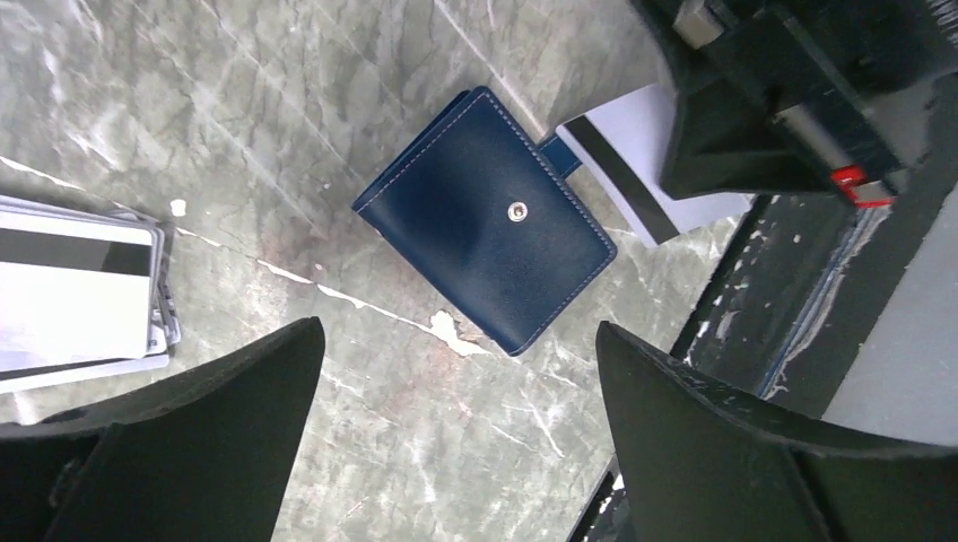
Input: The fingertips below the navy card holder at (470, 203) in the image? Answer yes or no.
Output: Yes
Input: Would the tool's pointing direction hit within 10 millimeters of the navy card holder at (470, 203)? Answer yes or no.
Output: No
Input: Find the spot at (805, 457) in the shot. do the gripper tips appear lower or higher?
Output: Higher
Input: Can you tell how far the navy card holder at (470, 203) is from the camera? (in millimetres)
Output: 215 millimeters
